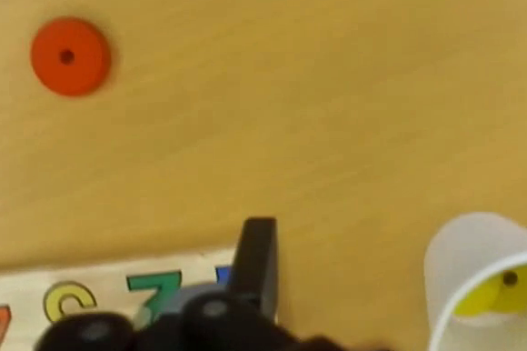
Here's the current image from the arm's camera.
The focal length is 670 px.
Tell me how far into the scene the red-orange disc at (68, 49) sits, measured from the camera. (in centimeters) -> 32.1 centimeters
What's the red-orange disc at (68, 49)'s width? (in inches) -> 1.5 inches
